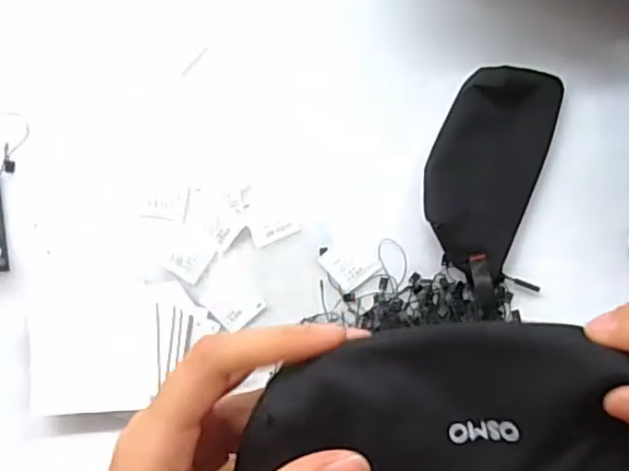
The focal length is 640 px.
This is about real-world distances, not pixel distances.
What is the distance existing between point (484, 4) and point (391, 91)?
125mm

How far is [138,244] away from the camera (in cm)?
59.9

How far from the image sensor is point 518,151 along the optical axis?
0.542m

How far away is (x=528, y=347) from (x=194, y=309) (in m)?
0.402

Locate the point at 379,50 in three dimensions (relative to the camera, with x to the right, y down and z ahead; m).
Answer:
(0.066, -0.180, 0.643)

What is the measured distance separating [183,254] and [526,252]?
0.300 metres

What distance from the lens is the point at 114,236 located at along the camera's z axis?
60.3 cm

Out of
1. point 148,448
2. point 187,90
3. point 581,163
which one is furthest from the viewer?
point 187,90

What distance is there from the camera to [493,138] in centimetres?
54.0

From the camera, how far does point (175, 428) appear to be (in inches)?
8.86

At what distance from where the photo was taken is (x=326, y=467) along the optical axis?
220 millimetres

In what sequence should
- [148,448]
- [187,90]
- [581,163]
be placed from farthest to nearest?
[187,90] > [581,163] > [148,448]

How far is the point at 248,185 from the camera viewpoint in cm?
59.7

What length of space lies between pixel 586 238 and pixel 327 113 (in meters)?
0.270

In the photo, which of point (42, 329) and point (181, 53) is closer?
point (42, 329)

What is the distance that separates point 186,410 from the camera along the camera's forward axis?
0.740ft

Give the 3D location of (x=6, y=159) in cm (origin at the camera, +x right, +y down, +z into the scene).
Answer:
(-26.3, -6.4, 63.9)

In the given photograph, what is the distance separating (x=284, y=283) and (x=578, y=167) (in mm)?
284

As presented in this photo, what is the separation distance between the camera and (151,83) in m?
0.635

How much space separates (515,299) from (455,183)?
0.115 m

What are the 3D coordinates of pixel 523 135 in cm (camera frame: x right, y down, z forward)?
(18.1, -8.8, 54.1)

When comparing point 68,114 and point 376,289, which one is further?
point 68,114

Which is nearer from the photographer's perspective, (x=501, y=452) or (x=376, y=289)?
(x=501, y=452)
